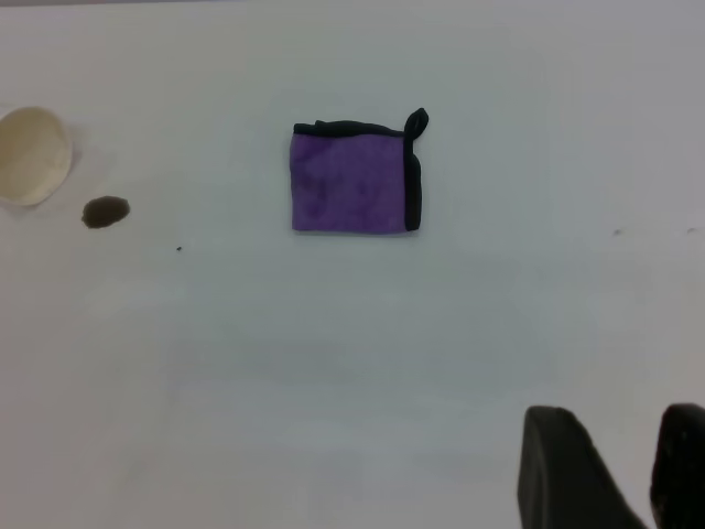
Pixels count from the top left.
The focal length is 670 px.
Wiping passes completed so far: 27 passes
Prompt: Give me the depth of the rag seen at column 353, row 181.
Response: Roughly 60.3 cm.

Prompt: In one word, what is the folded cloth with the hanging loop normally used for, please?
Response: Cleaning

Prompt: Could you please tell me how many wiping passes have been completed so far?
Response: 27 passes

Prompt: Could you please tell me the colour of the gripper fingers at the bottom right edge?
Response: They are black.

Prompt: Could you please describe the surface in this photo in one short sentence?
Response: It is a plain, smooth, whitish surface with a few small dark marks.

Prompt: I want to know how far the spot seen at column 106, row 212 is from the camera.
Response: Roughly 60.4 cm.

